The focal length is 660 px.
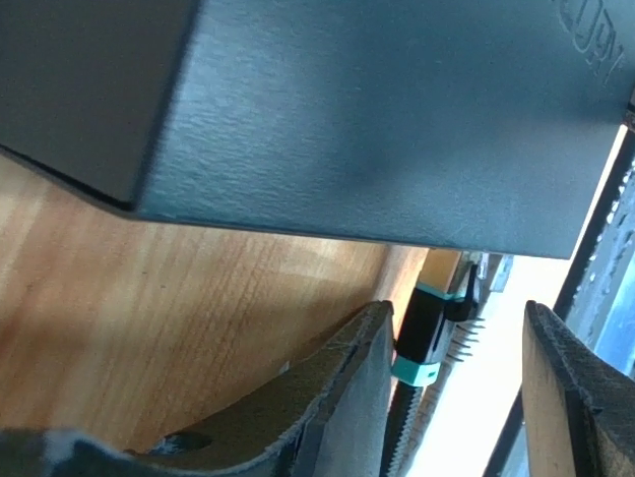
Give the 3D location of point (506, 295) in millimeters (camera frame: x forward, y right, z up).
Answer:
(230, 68, -21)

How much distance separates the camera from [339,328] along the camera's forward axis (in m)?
0.140

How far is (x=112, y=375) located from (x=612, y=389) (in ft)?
0.226

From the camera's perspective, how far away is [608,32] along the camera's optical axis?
0.141 meters

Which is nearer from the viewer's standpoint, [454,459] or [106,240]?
[106,240]

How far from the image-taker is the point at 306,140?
0.227ft

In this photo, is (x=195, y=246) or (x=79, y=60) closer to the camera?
(x=79, y=60)

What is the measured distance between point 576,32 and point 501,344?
151 millimetres

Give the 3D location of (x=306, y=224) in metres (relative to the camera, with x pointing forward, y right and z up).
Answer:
(0.075, -0.001, 0.002)

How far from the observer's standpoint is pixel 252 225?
68 millimetres

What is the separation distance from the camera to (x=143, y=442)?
10.5 cm

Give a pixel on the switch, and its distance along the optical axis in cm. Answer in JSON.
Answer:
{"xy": [317, 33], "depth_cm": 6.4}

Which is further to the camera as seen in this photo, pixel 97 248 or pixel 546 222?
pixel 546 222

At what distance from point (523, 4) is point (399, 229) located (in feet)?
0.138

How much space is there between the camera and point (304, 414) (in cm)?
8.6

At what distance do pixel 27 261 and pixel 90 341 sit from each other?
0.015 m

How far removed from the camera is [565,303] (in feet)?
1.090

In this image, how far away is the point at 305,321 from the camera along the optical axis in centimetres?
12.9
